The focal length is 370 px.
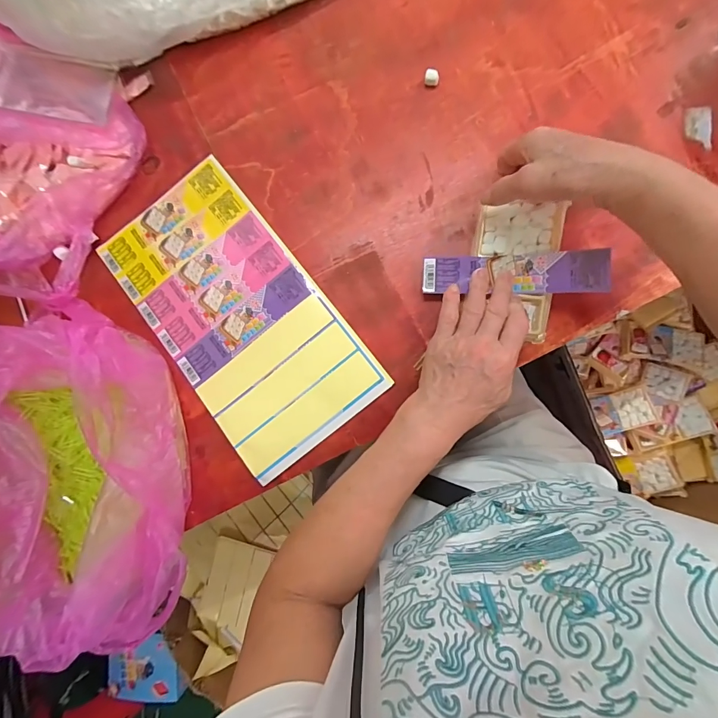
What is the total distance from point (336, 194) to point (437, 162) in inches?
4.45

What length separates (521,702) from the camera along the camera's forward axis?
0.171 m

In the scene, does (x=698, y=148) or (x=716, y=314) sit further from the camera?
(x=698, y=148)

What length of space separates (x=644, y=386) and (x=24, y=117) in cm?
99.0

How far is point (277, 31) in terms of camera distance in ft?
1.421

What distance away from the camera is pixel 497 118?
1.287ft

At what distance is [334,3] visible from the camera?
424mm

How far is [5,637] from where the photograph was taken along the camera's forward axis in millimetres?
312

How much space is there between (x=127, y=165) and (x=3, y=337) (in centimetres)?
22.9

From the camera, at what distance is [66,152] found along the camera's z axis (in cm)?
44.1

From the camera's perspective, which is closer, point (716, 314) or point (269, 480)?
point (716, 314)

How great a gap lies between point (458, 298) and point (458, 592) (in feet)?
0.793

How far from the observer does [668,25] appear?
373 millimetres

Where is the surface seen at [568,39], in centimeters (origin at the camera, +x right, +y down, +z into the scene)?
(21.8, -33.3, 38.9)

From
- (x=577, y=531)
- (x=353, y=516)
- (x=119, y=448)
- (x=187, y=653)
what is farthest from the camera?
(x=187, y=653)

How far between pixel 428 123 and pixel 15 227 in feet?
1.570

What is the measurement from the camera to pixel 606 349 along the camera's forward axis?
0.709 meters

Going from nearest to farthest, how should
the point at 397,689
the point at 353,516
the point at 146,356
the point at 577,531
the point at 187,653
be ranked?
the point at 397,689 → the point at 577,531 → the point at 353,516 → the point at 146,356 → the point at 187,653

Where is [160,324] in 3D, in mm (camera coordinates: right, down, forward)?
(-227, -39, 426)

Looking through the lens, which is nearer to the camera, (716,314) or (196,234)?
(716,314)

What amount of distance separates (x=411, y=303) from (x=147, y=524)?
0.342 m

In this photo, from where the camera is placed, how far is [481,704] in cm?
17.4

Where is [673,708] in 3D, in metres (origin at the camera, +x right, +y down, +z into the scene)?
(0.130, 0.144, 0.154)
